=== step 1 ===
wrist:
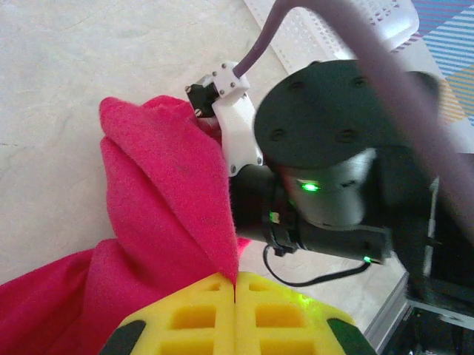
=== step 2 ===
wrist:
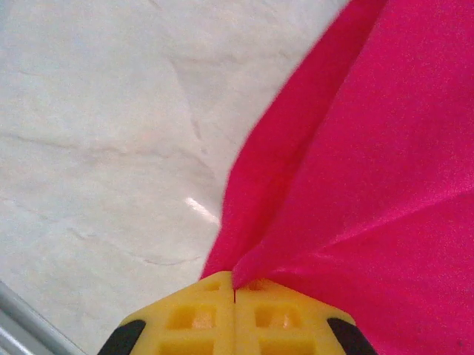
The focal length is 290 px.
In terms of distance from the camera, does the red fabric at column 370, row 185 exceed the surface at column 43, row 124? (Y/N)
N
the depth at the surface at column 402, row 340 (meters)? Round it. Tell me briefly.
Roughly 0.13 m.
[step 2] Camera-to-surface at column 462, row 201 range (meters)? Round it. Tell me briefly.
Looks like 0.12 m.
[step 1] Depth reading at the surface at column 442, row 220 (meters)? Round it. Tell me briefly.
Looks like 0.12 m.
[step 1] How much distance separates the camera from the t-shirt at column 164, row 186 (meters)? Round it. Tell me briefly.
It's 0.16 m away.
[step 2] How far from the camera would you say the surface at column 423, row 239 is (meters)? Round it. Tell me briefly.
It's roughly 0.12 m from the lens.
